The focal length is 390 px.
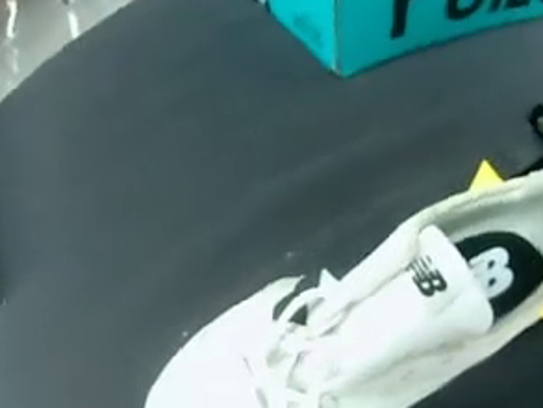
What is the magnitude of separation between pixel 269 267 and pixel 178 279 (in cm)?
6.9

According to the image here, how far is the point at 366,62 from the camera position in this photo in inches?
12.81

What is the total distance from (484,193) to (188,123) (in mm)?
250

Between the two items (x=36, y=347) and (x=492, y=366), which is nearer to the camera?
(x=492, y=366)

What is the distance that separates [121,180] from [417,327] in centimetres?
27.7

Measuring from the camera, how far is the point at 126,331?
271 mm

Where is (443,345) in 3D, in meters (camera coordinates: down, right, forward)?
(0.056, 0.069, 0.140)

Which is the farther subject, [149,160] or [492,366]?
[149,160]

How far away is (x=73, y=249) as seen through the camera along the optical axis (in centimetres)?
31.2

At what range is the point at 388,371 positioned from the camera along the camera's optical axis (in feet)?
0.487

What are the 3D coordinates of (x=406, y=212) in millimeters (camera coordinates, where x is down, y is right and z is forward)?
(4, 96, 269)

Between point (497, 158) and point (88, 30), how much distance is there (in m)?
0.509

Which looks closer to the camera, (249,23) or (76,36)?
(249,23)

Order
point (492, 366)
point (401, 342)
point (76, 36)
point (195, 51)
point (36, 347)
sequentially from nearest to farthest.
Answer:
point (401, 342) < point (492, 366) < point (36, 347) < point (195, 51) < point (76, 36)

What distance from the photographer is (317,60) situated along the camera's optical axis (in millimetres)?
347

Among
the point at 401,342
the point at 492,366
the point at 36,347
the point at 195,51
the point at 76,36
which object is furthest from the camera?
the point at 76,36

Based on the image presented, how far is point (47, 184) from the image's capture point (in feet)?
1.151

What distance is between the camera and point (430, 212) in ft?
0.590

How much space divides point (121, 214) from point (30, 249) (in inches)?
4.32

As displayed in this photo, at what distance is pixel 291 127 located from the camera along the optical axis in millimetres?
317

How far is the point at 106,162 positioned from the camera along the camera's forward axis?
342 mm

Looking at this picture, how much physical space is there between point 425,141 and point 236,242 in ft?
0.538

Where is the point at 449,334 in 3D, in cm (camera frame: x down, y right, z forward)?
(5.0, 7.0, 13.7)
